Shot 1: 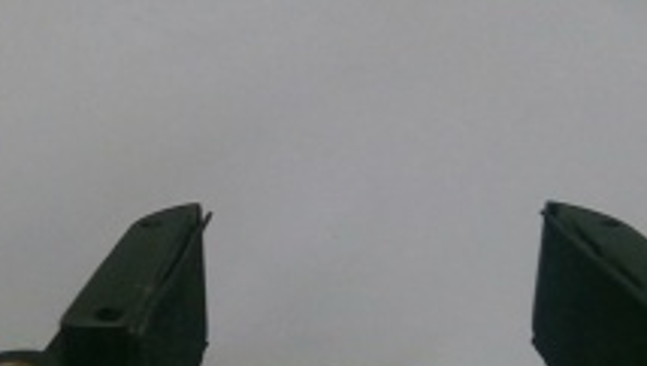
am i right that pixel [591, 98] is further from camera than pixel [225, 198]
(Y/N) Y.
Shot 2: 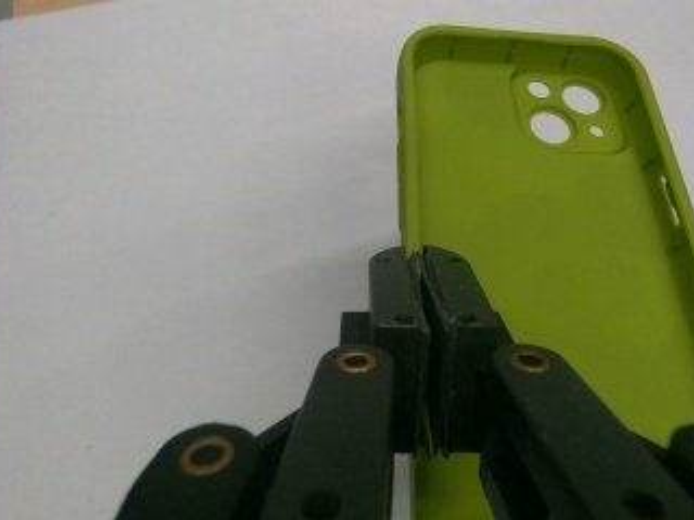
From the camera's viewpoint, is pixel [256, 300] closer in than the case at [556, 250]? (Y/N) N.
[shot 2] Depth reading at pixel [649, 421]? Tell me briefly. Looks like 9.0 centimetres.
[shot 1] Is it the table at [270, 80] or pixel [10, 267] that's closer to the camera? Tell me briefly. Pixel [10, 267] is closest.
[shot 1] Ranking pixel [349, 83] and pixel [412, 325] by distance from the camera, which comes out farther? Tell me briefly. The farther one is pixel [349, 83].
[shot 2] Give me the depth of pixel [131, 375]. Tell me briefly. 17.5 centimetres or so.
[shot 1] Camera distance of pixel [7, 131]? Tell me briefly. Somewhere near 22.7 centimetres.
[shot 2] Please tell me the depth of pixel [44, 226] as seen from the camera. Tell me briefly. I'd estimate 21.4 centimetres.
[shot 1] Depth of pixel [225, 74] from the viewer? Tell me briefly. Depth: 25.5 centimetres.
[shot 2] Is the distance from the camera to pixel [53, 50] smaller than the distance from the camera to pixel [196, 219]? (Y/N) N.
